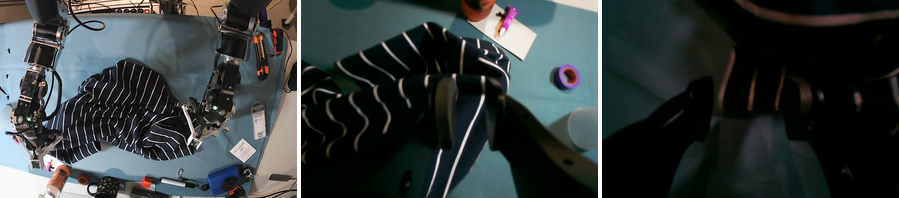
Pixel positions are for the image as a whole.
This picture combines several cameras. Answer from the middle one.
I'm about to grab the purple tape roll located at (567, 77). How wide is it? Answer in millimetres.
That'd be about 58mm.
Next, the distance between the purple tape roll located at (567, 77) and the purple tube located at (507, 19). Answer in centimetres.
I get 17.4cm.
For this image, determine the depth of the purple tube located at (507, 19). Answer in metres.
Looks like 0.340m.
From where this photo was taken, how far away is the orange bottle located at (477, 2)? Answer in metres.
Approximately 0.285m.
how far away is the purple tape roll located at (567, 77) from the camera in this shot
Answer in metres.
It's 0.351m away.
